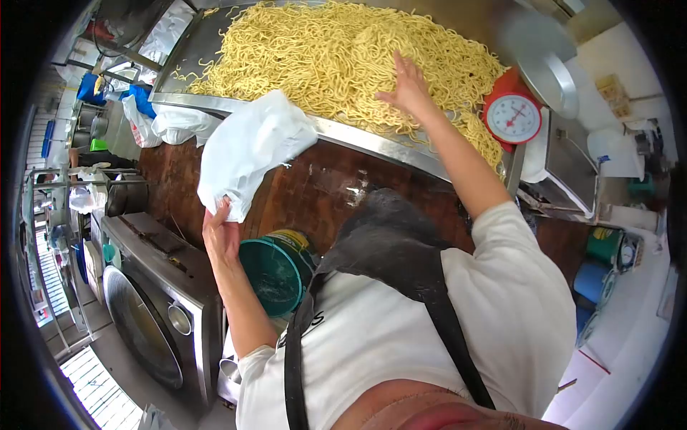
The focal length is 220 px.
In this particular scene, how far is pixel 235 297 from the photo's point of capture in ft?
1.219

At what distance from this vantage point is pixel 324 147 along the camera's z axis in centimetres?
141.3

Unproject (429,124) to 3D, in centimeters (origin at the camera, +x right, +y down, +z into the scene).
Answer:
(14.9, -17.4, 36.5)

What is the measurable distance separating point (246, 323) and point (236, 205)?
0.775ft

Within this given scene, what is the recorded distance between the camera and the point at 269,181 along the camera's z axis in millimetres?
1515

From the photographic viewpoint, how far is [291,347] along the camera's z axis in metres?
0.230

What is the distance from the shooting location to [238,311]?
14.50 inches

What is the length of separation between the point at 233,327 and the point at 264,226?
4.108 ft

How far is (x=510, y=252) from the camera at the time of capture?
8.08 inches

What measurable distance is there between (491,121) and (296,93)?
2.161ft

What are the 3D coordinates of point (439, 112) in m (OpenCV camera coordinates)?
(0.175, -0.202, 0.364)

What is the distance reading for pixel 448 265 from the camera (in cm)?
24.1

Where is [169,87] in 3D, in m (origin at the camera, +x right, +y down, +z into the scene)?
(-0.872, -0.633, 0.658)

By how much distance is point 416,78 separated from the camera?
1.259 feet

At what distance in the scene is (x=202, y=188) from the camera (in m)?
0.404
